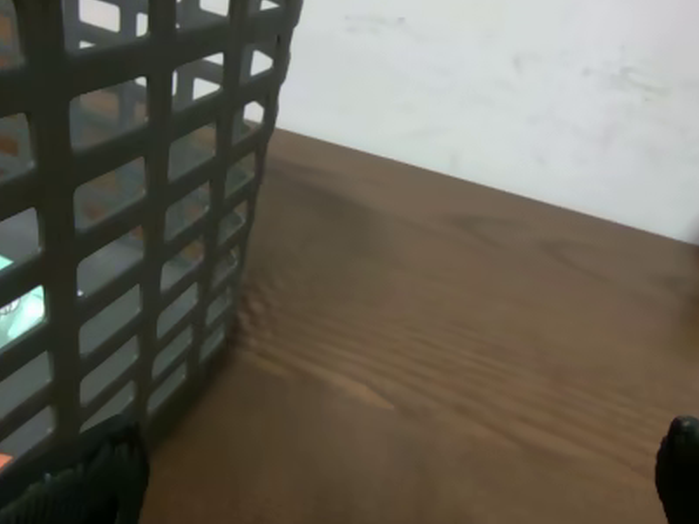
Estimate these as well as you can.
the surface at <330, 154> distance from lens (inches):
24
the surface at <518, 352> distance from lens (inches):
15
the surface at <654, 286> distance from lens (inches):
19
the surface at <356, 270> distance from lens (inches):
17
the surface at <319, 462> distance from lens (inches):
12
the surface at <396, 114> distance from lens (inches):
24
